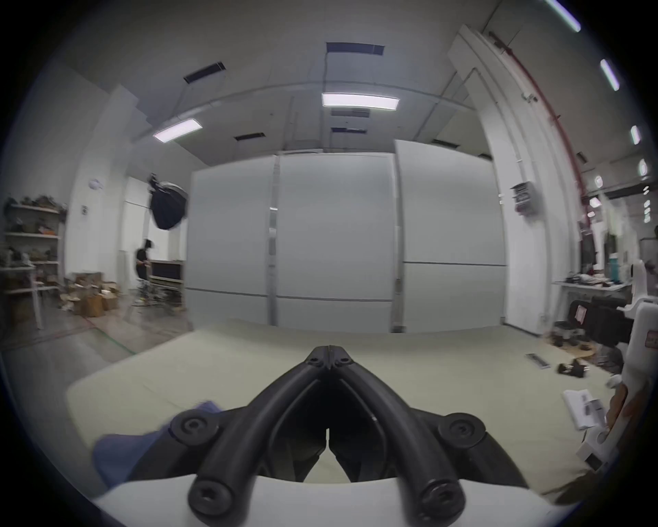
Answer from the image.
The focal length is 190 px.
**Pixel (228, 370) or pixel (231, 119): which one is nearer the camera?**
Pixel (228, 370)

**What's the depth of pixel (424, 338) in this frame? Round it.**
1.0 meters

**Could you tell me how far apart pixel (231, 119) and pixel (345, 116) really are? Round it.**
3.8 meters

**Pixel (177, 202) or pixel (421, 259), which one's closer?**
Pixel (421, 259)

